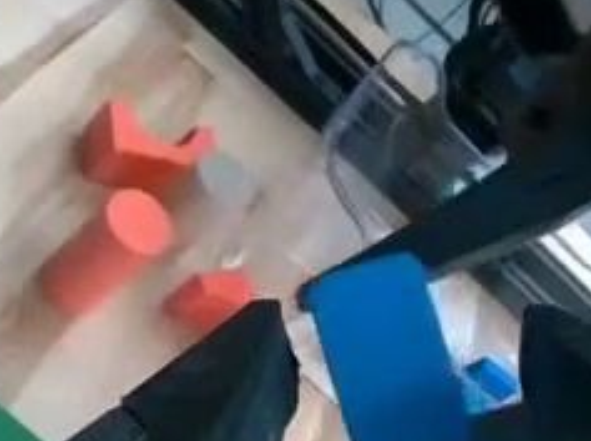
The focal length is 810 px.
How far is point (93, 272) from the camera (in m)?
0.327
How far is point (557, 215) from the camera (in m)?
0.141
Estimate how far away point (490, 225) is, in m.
0.140
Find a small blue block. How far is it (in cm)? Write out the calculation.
Location: (367, 302)
Opposite edges: (333, 380), (442, 343)
Size in the image = √((442 − 333)² + (380 − 343)²) = 115 px
Actual size ≈ 1.5 cm
Depth = focal length × actual size ÷ size in the image = 810 × 1.5 ÷ 115 = 10.6 cm
